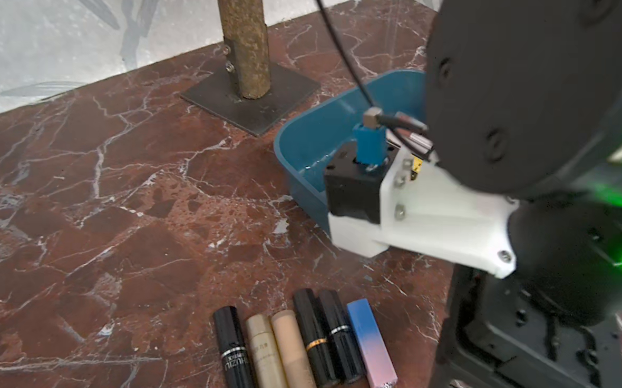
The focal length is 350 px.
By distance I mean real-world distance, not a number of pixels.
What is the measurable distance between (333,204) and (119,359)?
24.2 centimetres

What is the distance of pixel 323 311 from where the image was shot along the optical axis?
12.08 inches

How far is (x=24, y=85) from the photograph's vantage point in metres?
0.550

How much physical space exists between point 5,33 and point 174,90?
19.6 cm

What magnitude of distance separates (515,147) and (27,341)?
0.388m

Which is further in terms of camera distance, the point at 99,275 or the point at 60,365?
the point at 99,275

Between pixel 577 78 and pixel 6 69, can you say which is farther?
pixel 6 69

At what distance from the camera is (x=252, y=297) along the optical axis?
334 mm

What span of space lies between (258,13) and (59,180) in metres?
0.290

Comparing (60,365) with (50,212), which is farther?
(50,212)

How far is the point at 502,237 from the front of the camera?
5.40 inches

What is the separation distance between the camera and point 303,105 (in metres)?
0.526

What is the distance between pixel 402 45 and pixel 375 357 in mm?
548

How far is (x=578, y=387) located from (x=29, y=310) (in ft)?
1.328

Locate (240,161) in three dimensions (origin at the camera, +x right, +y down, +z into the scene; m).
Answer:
(-0.082, -0.036, 0.453)

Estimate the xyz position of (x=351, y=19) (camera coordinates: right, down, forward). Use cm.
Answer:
(8.6, -31.9, 71.5)

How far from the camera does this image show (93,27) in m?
0.563

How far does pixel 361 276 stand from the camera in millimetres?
344

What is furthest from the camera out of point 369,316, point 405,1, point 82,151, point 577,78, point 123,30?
point 405,1

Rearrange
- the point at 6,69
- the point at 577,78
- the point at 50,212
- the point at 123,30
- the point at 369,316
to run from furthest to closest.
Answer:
the point at 123,30
the point at 6,69
the point at 50,212
the point at 369,316
the point at 577,78

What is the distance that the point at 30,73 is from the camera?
1.796ft

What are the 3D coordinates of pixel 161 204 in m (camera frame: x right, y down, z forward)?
(-0.158, 0.013, 0.411)

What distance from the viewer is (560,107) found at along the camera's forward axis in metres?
0.058
